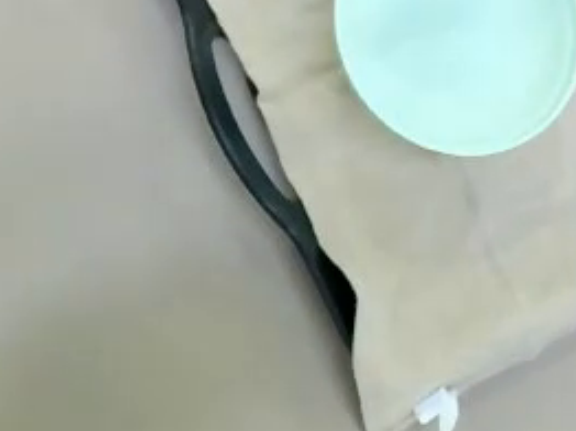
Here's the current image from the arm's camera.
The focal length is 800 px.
Can you tell how far the point at x=449, y=280 is from the camera? Round it. Say it as you would aloud.

thirty-nine centimetres

Tell me how far into the scene the point at x=69, y=377 sits, measured from the camera. Round it. Say it as you would aloud.

thirty-eight centimetres

Find the depth of the point at x=194, y=64. Round it. Say it as you would aloud.

thirty-four centimetres

camera to the point at x=306, y=108 distance pls
Round it. Say it as you would aloud.

thirty-seven centimetres

